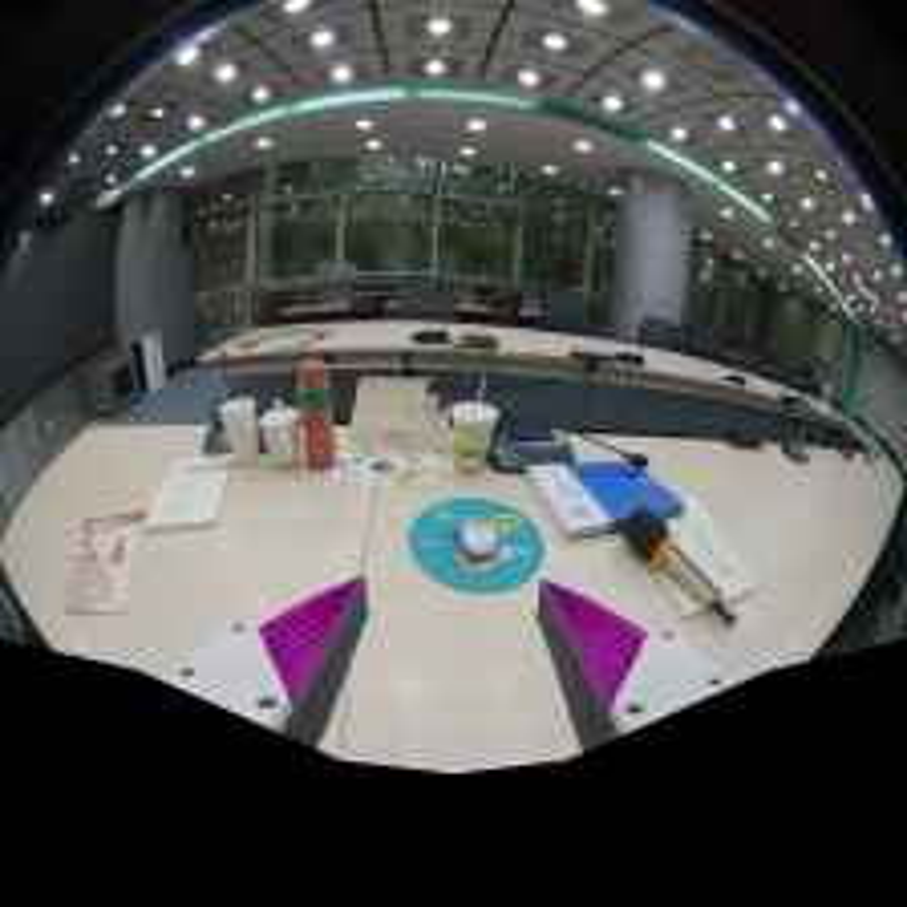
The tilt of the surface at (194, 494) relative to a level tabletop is 0°.
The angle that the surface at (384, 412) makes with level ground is 32°.
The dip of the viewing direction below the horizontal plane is 29°.
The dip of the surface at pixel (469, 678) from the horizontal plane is 0°.
